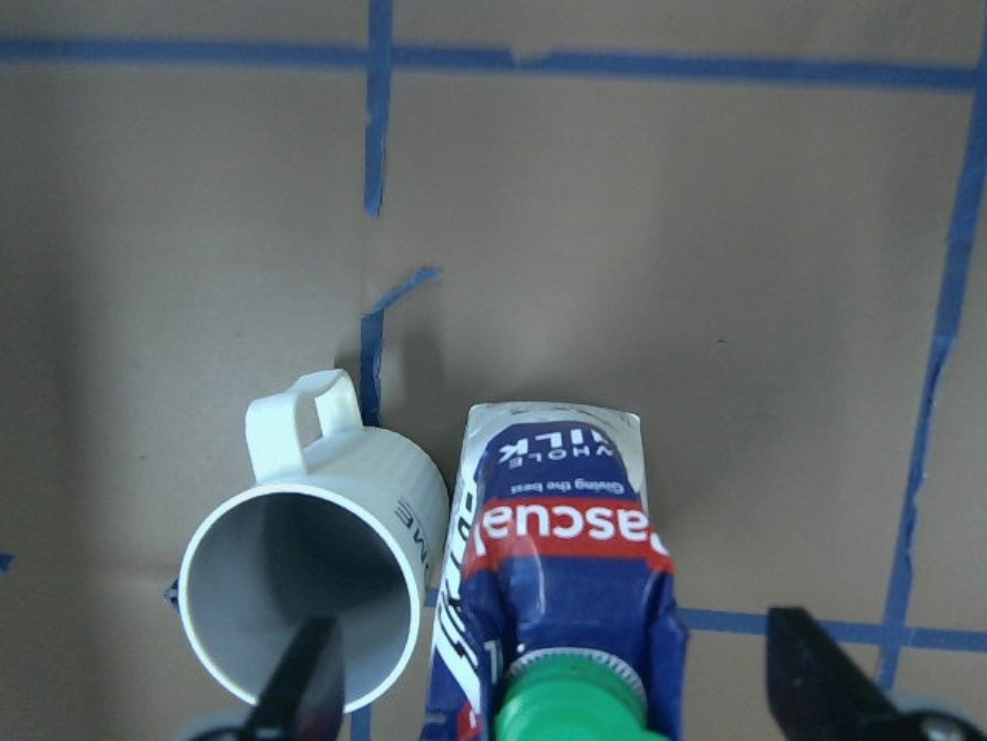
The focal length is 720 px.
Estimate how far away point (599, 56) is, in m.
0.29
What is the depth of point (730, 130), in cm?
29.5
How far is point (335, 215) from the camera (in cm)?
31.3
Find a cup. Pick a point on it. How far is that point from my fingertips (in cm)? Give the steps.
Where the fingertips would meet: at (549, 629), depth ≈ 16.0 cm
Cup: at (336, 533), depth ≈ 33.1 cm
Ahead = object depth - fingertip depth = 33.1 - 16.0 = 17.1 cm
Right of the fingertips ≈ -8.5 cm
Down from the fingertips ≈ 1.7 cm
Distance = √(ahead² + right² + down²) = √(17.1² + (-8.5)² + 1.7²) = 19.2 cm
